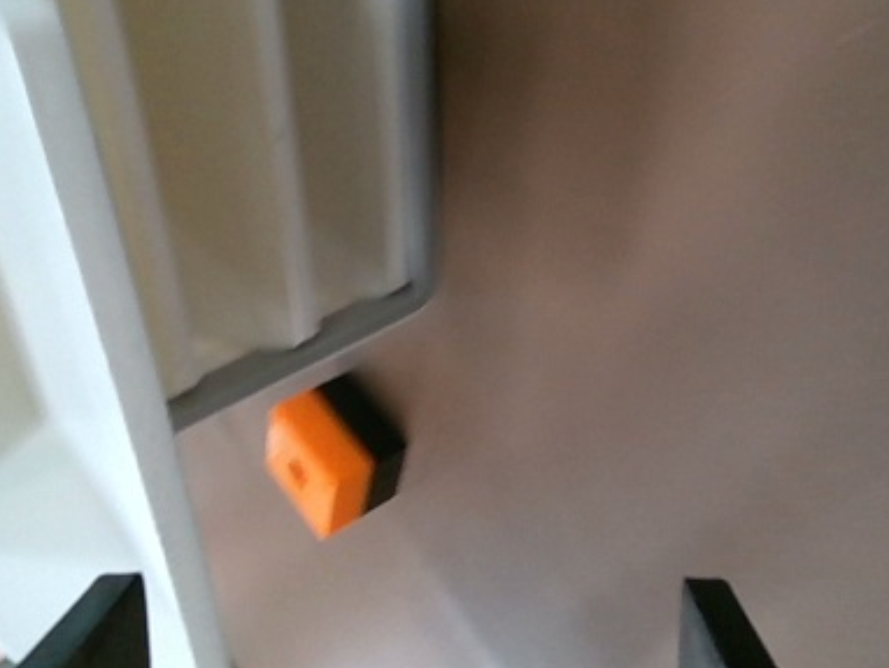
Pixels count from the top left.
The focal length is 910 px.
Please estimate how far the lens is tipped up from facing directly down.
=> 59°
